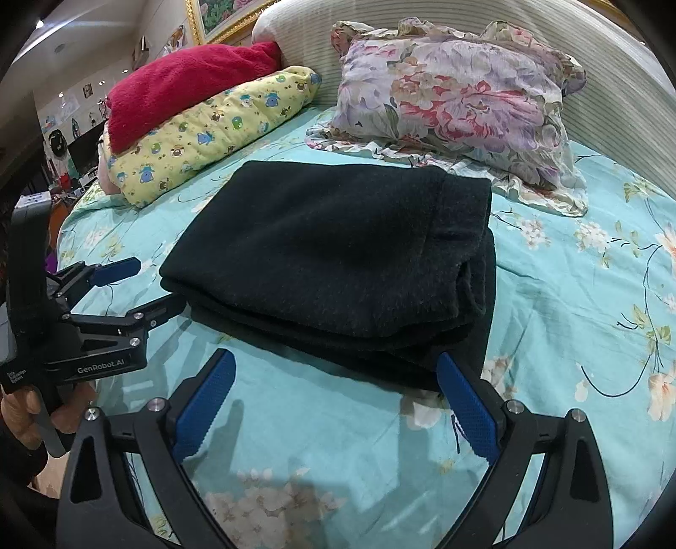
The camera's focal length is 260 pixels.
Relative to the camera, is the spot at pixel (x=200, y=398) farther off than the spot at pixel (x=383, y=319)? Answer yes or no.
no
What's the spatial distance between the spot at pixel (x=395, y=384) and the spot at pixel (x=325, y=156)? Use centimeters. Leave out the unit.
35
How far from the camera would you say the spot at pixel (x=442, y=141) is? Use centimeters. Leave out the unit.
29
Give me the range from the camera to the spot at pixel (x=151, y=392). Use centimeters. Leave out the unit.
16
